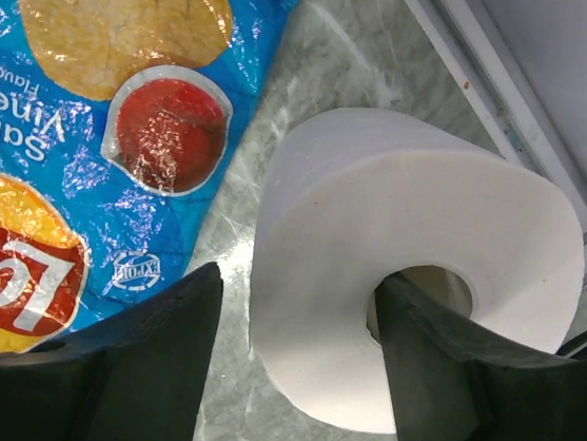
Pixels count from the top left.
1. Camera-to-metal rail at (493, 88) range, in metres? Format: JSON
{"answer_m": 0.223}
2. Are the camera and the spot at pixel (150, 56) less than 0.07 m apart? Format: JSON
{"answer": false}
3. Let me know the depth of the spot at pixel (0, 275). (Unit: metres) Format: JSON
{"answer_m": 0.202}
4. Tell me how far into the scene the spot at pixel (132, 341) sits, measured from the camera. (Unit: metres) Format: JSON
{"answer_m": 0.081}
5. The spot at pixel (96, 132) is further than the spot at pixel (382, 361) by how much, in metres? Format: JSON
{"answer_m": 0.040}
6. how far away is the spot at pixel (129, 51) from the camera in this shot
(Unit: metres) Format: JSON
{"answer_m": 0.171}
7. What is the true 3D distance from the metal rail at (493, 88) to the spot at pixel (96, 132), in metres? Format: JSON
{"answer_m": 0.203}
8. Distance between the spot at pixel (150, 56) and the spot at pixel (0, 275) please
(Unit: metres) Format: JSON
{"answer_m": 0.127}
